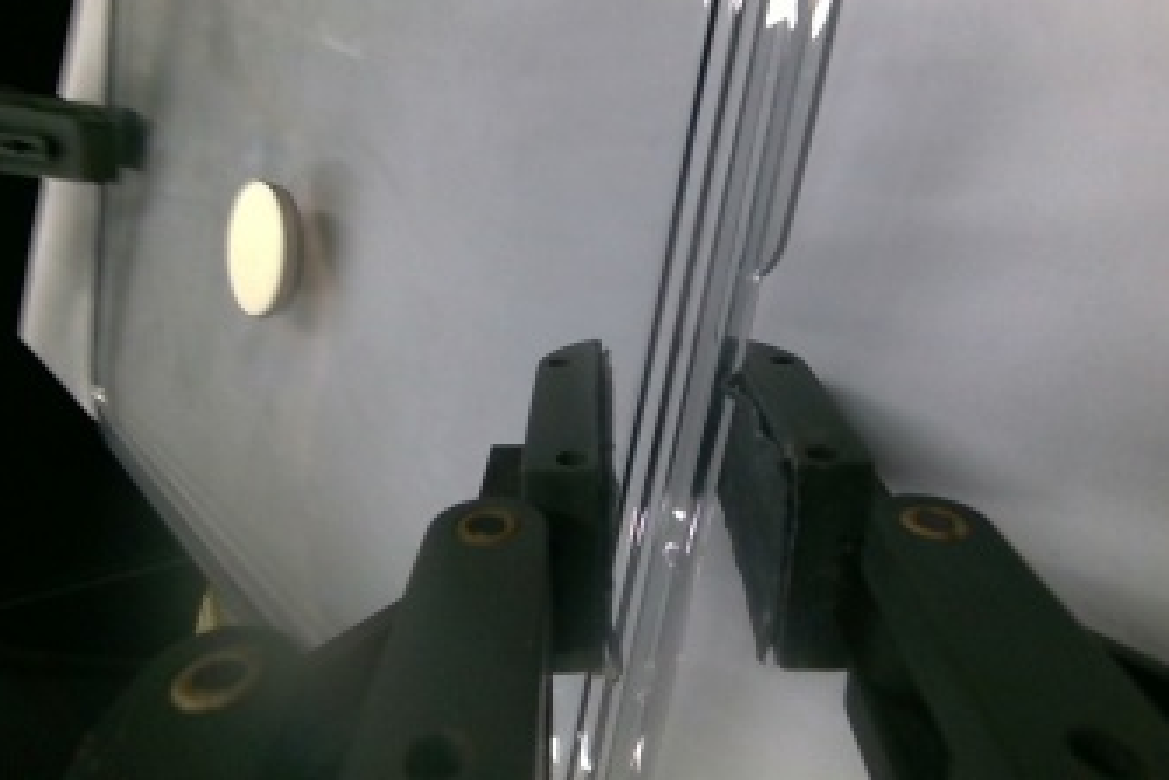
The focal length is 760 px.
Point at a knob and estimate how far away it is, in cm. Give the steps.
Location: (264, 246)
Edge pixels: (264, 183), (264, 316)
Size in pixels = 316 − 183 = 133 px
Physical size ≈ 3.6 cm
Depth = focal length × physical size / size in pixels = 760 × 3.6 / 133 = 20.6 cm
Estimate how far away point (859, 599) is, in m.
0.072
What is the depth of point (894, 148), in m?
0.102
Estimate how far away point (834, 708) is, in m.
0.101
